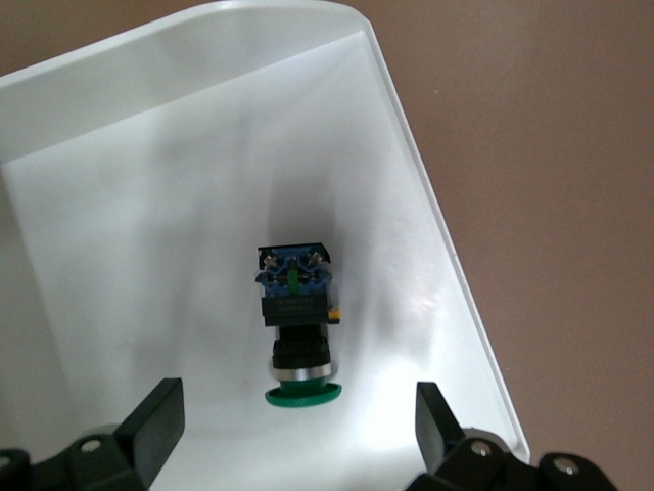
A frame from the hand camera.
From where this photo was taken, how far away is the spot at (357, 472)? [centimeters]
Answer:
21.2cm.
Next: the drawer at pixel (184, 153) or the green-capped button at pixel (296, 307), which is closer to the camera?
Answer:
The green-capped button.
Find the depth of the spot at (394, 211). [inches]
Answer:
8.7in.
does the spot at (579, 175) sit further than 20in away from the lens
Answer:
No.
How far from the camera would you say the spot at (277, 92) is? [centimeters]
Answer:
22.8cm.
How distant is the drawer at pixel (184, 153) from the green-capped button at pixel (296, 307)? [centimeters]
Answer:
11.4cm.
